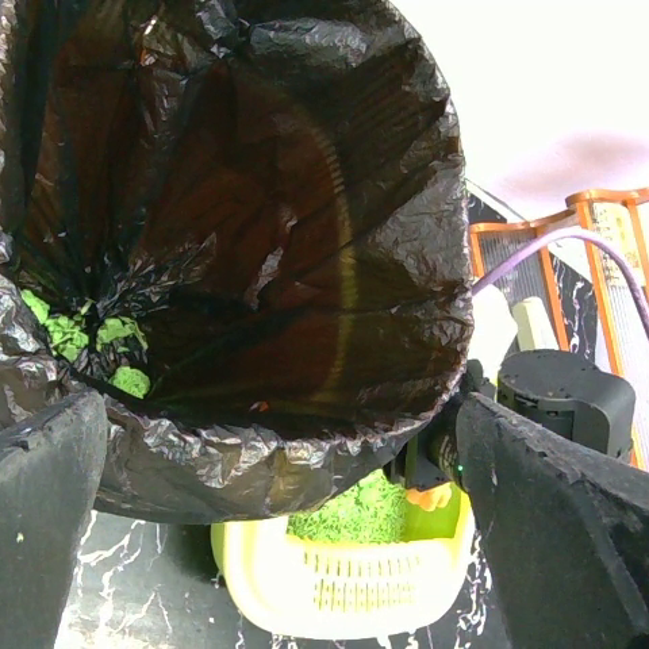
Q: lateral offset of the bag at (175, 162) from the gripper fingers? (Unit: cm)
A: 7.8 cm to the left, approximately.
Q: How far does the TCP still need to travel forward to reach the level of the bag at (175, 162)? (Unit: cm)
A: About 26.9 cm.
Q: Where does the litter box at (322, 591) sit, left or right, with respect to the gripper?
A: Easy: right.
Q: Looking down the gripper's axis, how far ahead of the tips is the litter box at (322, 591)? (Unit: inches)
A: 2.4 in or so.
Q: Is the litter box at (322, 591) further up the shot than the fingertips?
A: No.
